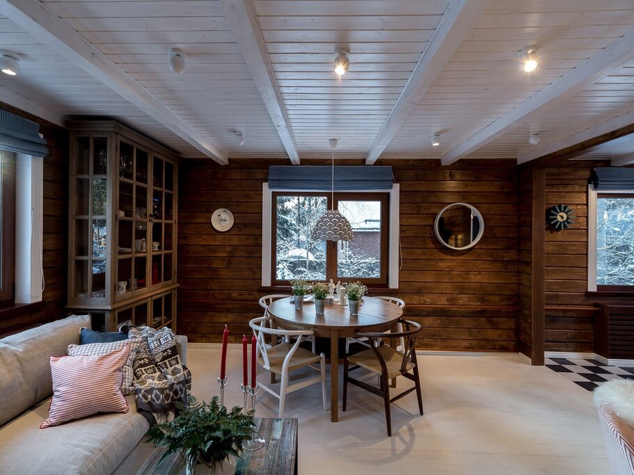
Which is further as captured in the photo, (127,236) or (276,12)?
(127,236)

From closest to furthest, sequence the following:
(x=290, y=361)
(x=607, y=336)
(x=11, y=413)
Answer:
(x=11, y=413)
(x=290, y=361)
(x=607, y=336)

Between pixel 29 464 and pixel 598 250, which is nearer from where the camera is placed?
pixel 29 464

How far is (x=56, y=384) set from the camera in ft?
5.49

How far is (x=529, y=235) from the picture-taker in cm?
362

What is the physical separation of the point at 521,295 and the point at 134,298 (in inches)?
169

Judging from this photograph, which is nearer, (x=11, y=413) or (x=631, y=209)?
(x=11, y=413)

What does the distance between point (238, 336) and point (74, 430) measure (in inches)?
95.3

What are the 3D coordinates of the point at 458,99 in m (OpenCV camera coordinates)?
(1.01, -0.98, 2.25)

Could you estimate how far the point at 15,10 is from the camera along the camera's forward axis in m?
1.27

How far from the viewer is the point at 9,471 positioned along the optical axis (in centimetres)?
128

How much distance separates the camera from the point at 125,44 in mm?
1614

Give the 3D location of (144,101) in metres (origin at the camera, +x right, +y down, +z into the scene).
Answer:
(-1.20, -0.94, 2.14)

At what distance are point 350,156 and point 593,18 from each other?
2582mm

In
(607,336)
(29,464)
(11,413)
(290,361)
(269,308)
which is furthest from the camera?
(607,336)

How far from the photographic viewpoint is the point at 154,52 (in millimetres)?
1685

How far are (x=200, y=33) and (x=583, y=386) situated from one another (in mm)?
4329

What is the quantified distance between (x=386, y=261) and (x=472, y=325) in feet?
4.18

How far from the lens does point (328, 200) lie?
4.00m

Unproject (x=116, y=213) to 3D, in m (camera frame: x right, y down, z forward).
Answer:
(-1.74, -0.20, 2.68)

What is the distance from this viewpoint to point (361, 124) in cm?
273

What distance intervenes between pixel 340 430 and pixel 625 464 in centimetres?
159

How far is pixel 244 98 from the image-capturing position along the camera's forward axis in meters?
2.26
